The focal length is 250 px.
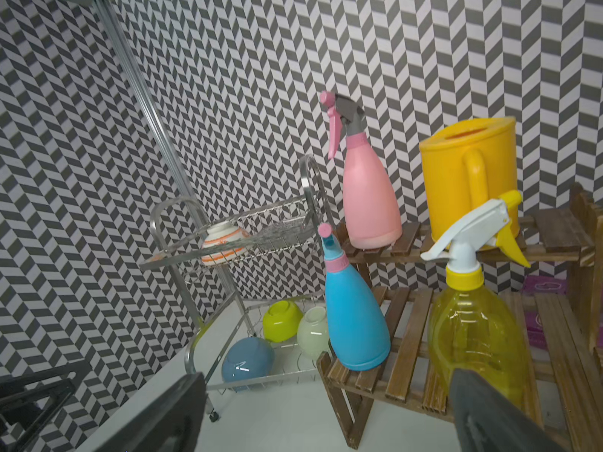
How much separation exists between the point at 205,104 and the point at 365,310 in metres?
0.664

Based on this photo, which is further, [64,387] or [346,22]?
[346,22]

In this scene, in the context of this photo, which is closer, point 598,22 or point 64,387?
point 64,387

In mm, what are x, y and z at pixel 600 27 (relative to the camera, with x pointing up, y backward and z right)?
(262, -362, 423)

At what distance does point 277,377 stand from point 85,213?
618mm

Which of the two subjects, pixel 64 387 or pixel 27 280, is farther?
pixel 27 280

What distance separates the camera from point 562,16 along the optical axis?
37.5 cm

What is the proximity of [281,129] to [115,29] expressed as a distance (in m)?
0.536

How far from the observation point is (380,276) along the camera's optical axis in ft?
2.253

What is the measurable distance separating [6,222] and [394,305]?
0.802 m

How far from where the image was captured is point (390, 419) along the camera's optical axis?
1.326 ft

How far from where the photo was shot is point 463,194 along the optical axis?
0.853 feet

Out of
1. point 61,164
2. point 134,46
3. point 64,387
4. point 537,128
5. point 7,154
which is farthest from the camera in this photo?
point 134,46

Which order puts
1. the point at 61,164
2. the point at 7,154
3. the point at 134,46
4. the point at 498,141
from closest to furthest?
the point at 498,141 < the point at 7,154 < the point at 61,164 < the point at 134,46

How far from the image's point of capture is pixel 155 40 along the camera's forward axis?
688mm

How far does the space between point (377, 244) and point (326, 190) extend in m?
0.325

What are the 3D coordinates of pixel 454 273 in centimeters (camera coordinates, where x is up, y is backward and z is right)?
(-4.1, -23.0, 13.9)

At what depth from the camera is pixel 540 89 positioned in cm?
41.9

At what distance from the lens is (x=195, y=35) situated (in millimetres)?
634

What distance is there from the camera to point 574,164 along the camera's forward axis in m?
0.435

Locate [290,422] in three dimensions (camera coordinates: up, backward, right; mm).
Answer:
(-329, -444, -19)

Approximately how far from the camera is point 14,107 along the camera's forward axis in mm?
561

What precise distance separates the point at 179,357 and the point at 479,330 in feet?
2.560
